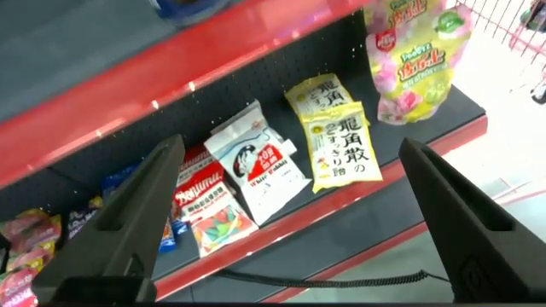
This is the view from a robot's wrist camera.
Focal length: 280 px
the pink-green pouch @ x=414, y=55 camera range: 48.5 centimeters
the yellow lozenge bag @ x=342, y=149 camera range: 56.8 centimeters
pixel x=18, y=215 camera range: 69.4 centimeters
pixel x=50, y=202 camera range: 68.7 centimeters
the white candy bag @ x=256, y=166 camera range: 58.0 centimeters
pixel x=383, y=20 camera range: 57.3 centimeters
